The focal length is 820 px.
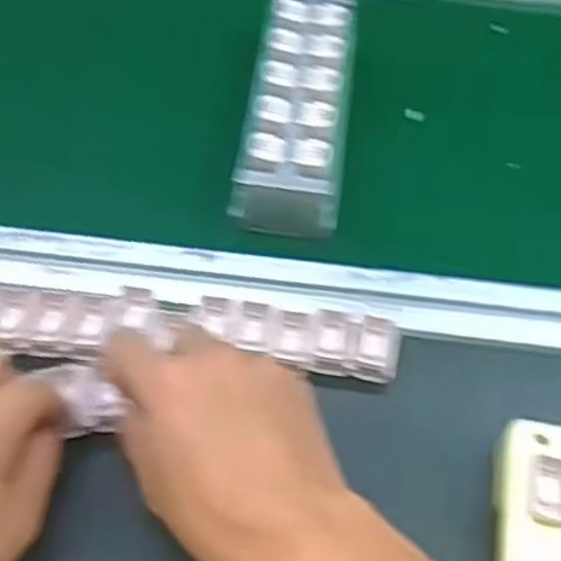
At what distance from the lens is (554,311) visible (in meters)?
0.47

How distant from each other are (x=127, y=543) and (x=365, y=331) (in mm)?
165

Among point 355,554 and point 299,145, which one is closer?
point 355,554

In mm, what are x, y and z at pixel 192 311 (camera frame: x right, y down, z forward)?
(-47, 17, 448)

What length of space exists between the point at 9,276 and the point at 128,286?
67 mm

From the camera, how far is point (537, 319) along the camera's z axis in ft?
1.52

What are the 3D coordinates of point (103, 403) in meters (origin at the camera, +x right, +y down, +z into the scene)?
(-0.088, 0.061, 0.411)

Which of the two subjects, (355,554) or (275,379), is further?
(275,379)

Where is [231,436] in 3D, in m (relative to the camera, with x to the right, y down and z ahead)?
(-0.019, 0.061, 0.319)

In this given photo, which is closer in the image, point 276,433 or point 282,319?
point 276,433

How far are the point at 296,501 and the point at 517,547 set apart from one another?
0.413 feet

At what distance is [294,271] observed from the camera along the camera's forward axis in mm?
485

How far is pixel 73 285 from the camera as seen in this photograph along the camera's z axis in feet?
1.48

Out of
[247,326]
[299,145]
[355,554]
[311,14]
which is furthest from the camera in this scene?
[311,14]

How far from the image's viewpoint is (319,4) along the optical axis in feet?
1.92

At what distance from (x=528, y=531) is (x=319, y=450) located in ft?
0.37

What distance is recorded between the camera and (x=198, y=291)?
0.46m

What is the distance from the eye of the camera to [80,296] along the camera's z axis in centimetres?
44.6

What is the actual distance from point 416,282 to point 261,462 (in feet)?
0.66

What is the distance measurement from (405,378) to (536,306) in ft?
0.32

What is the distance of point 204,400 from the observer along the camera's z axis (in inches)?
12.94

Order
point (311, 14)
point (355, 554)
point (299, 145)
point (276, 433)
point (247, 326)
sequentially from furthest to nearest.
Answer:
point (311, 14) → point (299, 145) → point (247, 326) → point (276, 433) → point (355, 554)

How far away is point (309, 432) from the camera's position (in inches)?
13.46
